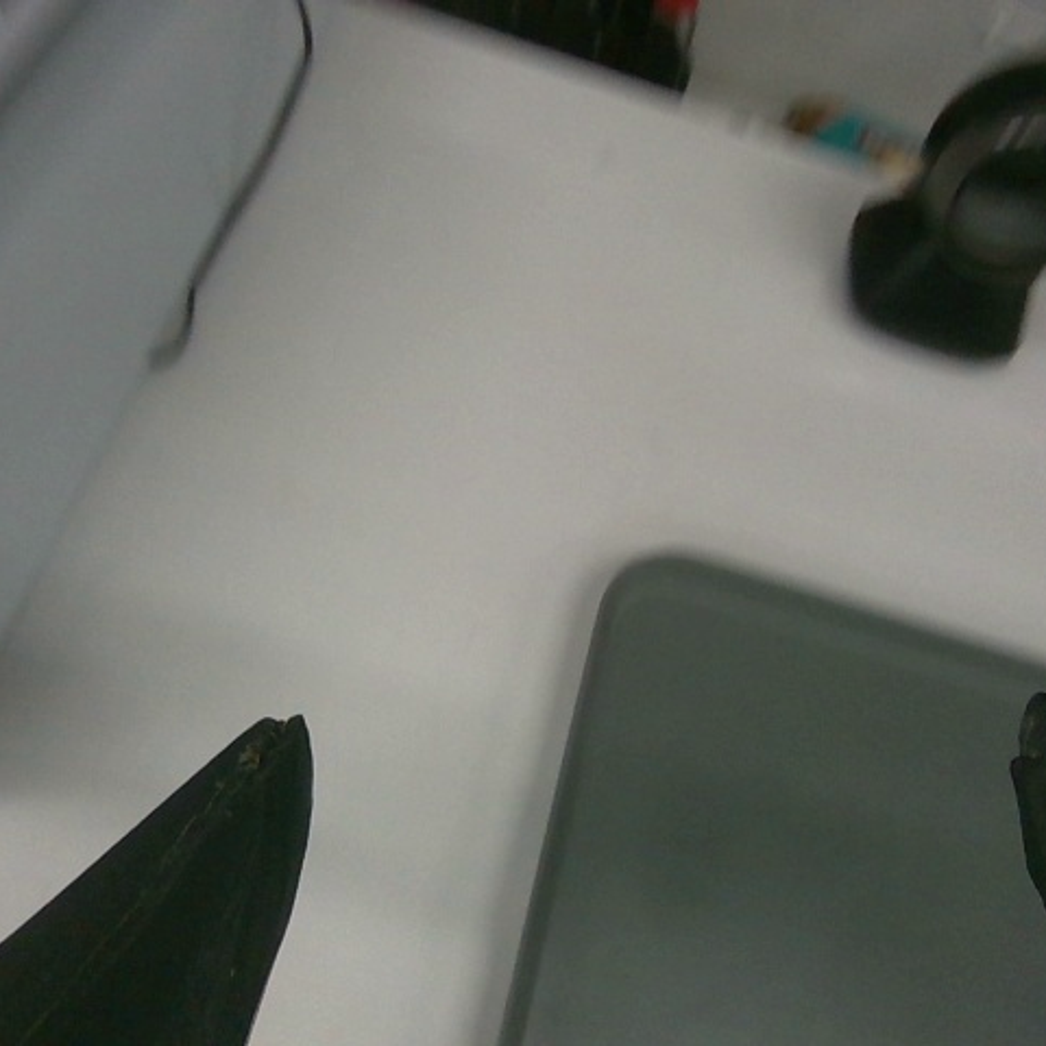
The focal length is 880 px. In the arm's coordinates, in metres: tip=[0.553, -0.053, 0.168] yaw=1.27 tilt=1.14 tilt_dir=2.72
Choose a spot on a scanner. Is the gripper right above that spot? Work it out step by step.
Scanner: pixel (992, 216)
Spot straight below the gripper: (444, 983)
Error right in the image ≈ 0.209 m
Error up in the image ≈ 0.289 m
Image right, in the arm's axes = (cos(yaw), sin(yaw)) = (cos(1.27), sin(1.27)) = (0.296, 0.955)
Image up, in the arm's axes = (-sin(yaw), cos(yaw)) = (-0.955, 0.296)
Move = error right × image right + error up × image up = 0.209 × (0.296, 0.955) + 0.289 × (-0.955, 0.296) = (-0.214, 0.285) m
Goal = tip + move = (0.553, -0.053) + (-0.214, 0.285) = (0.339, 0.232) m
Distance to move = √((-0.214)² + 0.285²) = 0.356 m
Lined up (within 0.02 m)? 0.356 ≥ 0.02, so no
